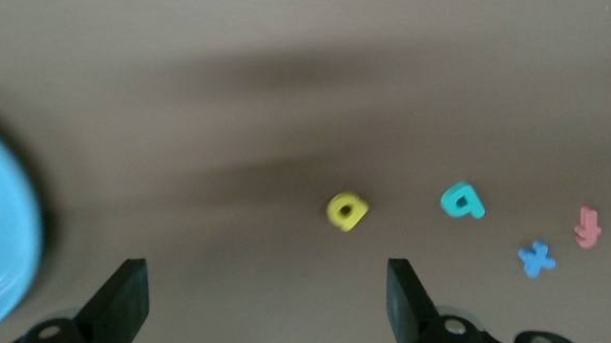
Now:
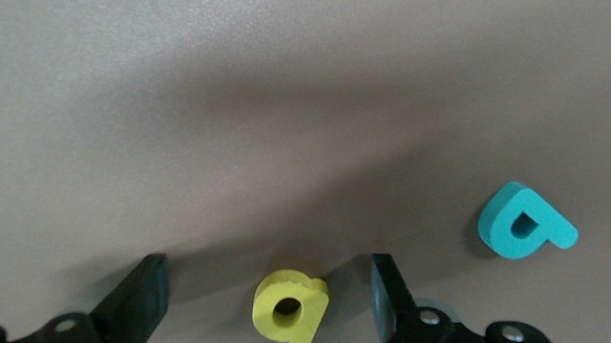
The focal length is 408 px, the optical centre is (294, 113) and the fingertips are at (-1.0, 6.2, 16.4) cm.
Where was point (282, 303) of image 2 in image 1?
[344, 207]
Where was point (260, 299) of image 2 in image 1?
[334, 204]
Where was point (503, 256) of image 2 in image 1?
[449, 214]
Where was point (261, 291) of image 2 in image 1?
[337, 199]
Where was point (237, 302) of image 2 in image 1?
[321, 202]
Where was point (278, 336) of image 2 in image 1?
[337, 222]
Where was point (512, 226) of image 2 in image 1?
[457, 201]
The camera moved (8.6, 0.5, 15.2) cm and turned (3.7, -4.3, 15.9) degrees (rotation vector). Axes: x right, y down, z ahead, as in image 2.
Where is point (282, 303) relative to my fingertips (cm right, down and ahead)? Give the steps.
Match in image 1: (344, 207)
Lens distortion: small
With the camera's turn undone = (344, 207) rotated by (-3.7, 4.3, -15.9) degrees = (405, 214)
Parallax in x = 405 - 282 = 123 px
Pixels from centre = 405 - 294 = 111 px
Depth = (focal length × move right - pixels from centre × move ahead) / parallax = (408 × 8.6 - 111 × 15.2) / 123 = (3508.8 - 1687.2) / 123 = 1821.6 / 123 = 14.8 cm
Right of the camera = (x - centre x) × depth / focal length = (282 - 294) × 14.8 / 408 = -0.4 cm
Down from the camera = (y - centre y) × depth / focal length = (303 - 113) × 14.8 / 408 = 6.9 cm
From the fingertips = (right, down, depth) - fingertips = (-0.4, 6.9, 14.8) - (-1.0, 6.2, 16.4) = (0.6, 0.7, -1.6) cm
Between the fingers? yes
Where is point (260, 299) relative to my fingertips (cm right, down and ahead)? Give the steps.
Match in image 1: (334, 204)
Lens distortion: small
With the camera's turn undone = (334, 204) rotated by (-3.7, 4.3, -15.9) degrees = (394, 214)
Parallax in x = 394 - 260 = 134 px
Pixels from centre = 394 - 294 = 100 px
Depth = (focal length × move right - pixels from centre × move ahead) / parallax = (408 × 8.6 - 100 × 15.2) / 134 = (3508.8 - 1520) / 134 = 1988.8 / 134 = 14.8 cm
Right of the camera = (x - centre x) × depth / focal length = (260 - 294) × 14.8 / 408 = -1.2 cm
Down from the camera = (y - centre y) × depth / focal length = (299 - 113) × 14.8 / 408 = 6.7 cm
From the fingertips = (right, down, depth) - fingertips = (-1.2, 6.7, 14.8) - (-1.0, 6.2, 16.4) = (-0.2, 0.5, -1.6) cm
Between the fingers? yes
